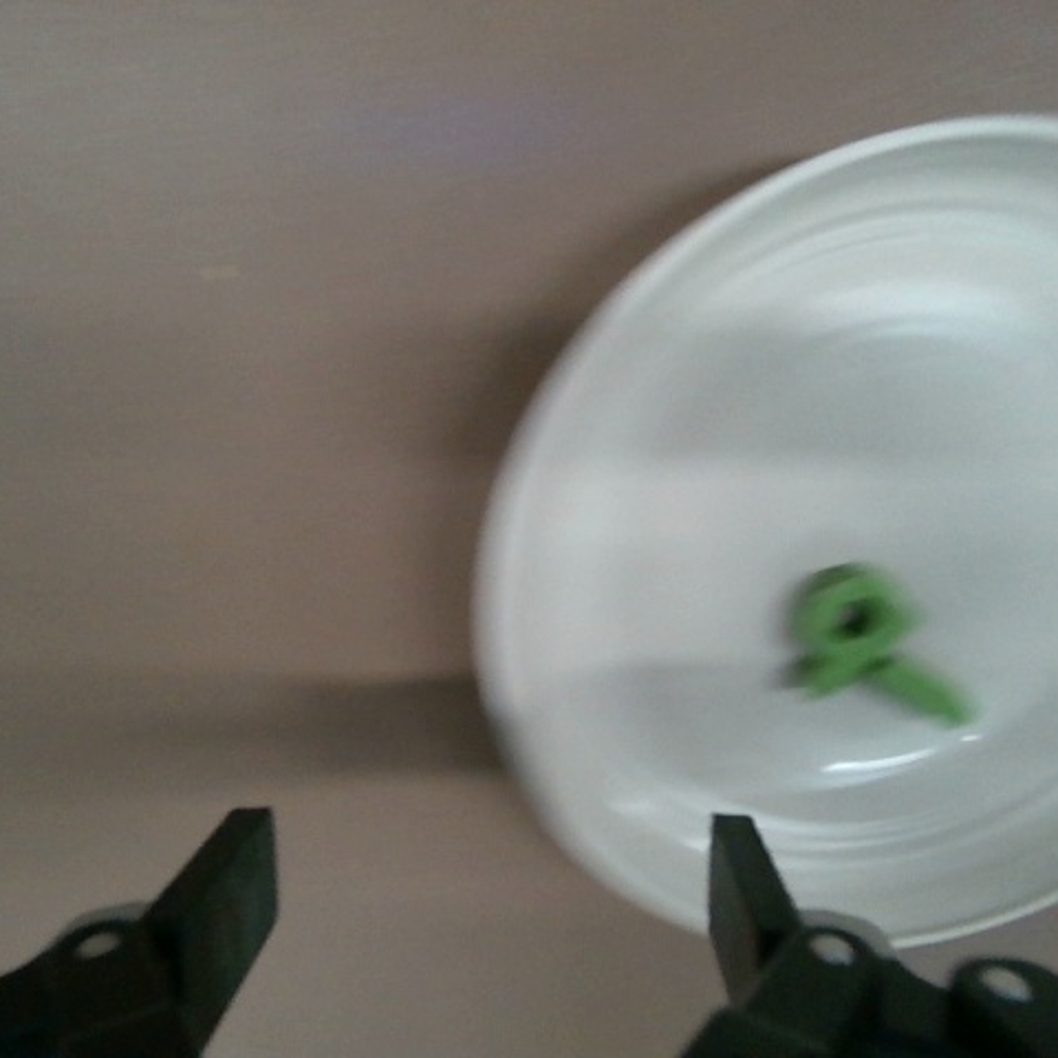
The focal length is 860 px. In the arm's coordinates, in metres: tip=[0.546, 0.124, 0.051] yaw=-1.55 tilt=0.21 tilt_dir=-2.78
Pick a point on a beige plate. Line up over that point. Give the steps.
Beige plate: at (902, 395)
Where the gripper would land: (493, 699)
Offset right in the image ≈ 0.096 m
Offset up in the image ≈ 0.076 m
Image right, in the arm's axes = (cos(yaw), sin(yaw)) = (cos(-1.55), sin(-1.55)) = (0.021, -1.000)
Image up, in the arm's axes = (-sin(yaw), cos(yaw)) = (1.000, 0.021)
Move = offset right * image right + offset up * image up = 0.096 * (0.021, -1.000) + 0.076 * (1.000, 0.021) = (0.078, -0.094) m
Goal = tip + move = (0.546, 0.124) + (0.078, -0.094) = (0.624, 0.030) m
Length of the move = sqrt(0.078^2 + (-0.094)^2) = 0.122 m
Already lined up (within 0.02 m)? 0.122 >= 0.02, so no
